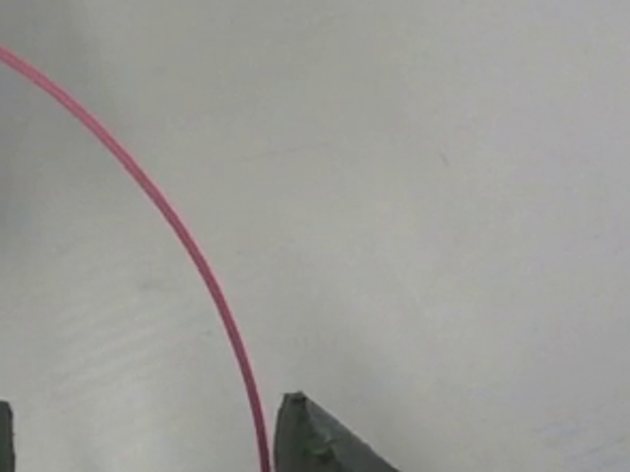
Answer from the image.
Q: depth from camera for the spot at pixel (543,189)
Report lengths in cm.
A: 25 centimeters
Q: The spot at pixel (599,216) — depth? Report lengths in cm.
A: 24 centimeters
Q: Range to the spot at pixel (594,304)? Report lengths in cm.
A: 23 centimeters
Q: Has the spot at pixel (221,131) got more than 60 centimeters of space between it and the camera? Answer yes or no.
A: no
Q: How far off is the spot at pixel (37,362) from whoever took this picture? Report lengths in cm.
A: 22 centimeters
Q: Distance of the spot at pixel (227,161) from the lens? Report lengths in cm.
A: 25 centimeters
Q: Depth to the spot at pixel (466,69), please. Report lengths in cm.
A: 26 centimeters
